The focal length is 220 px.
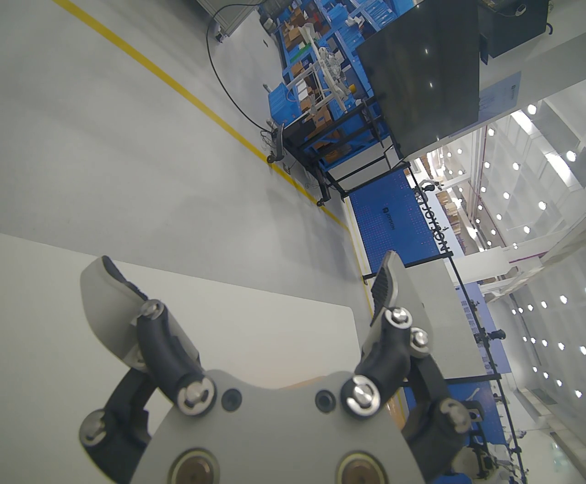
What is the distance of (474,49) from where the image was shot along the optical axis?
4.847 ft

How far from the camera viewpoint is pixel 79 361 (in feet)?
0.68

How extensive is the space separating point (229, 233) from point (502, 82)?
11.479 ft

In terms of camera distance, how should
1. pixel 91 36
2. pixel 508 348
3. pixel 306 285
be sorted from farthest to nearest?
1. pixel 508 348
2. pixel 306 285
3. pixel 91 36

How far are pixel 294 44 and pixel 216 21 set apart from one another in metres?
2.55

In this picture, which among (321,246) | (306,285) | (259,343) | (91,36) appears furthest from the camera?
(321,246)

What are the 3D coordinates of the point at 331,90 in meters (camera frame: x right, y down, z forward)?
(0.526, -1.580, 2.176)

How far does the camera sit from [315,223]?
251.9 centimetres

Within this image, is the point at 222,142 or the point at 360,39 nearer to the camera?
the point at 222,142

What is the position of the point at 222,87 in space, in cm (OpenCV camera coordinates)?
(-51.4, -142.1, 191.4)

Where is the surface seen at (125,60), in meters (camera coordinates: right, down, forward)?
(-0.844, -1.011, 1.107)

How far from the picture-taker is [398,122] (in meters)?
2.11

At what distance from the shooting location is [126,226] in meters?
0.87

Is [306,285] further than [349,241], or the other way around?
[349,241]

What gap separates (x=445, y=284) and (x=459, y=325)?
0.48m

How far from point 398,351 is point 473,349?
10.521 ft

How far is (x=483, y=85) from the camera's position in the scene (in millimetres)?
2312

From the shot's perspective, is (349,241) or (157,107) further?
(349,241)

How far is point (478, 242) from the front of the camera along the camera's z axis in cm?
476.9

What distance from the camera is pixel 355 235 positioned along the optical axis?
350.2 centimetres

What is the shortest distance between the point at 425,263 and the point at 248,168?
250.9 cm

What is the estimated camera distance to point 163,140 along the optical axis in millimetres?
1167

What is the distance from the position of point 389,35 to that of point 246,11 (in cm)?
151.6
